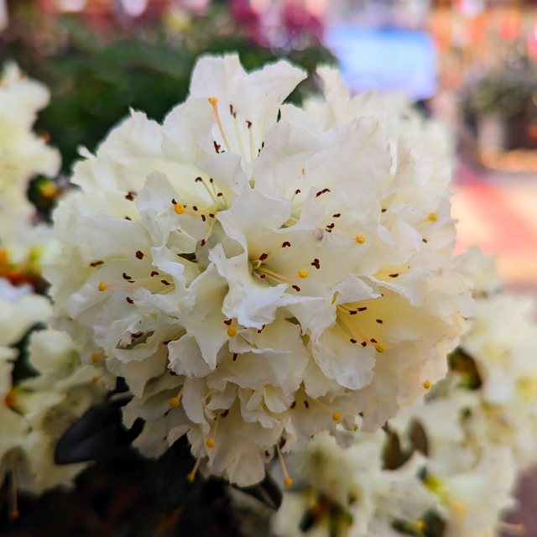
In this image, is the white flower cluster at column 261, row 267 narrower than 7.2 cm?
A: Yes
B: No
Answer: B
